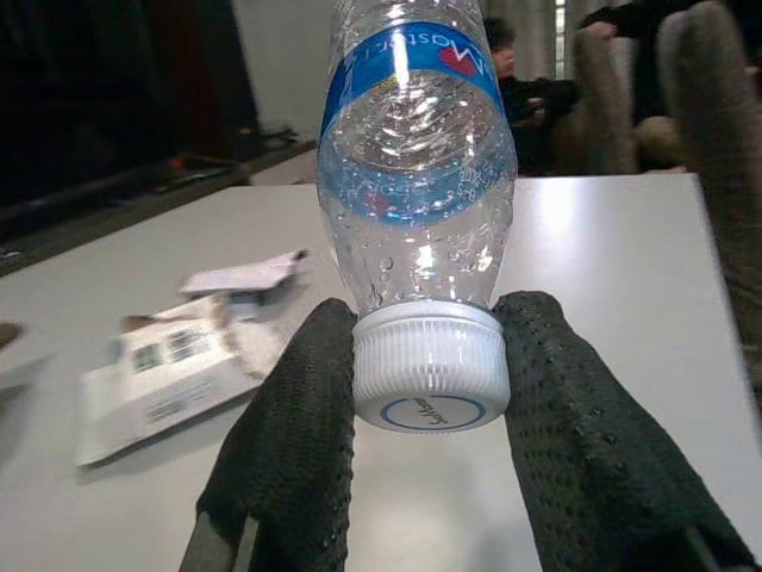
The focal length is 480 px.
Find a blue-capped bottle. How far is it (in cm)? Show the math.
Location: (417, 155)
Opposite edges: (325, 216), (511, 216)
Apparent size = 511 - 325 = 186 px
Physical size ≈ 4.5 cm
Depth = focal length × physical size / apparent size = 480 × 4.5 / 186 = 11.6 cm
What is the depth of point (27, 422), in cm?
30.0
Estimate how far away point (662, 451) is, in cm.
5.9
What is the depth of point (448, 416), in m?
0.090
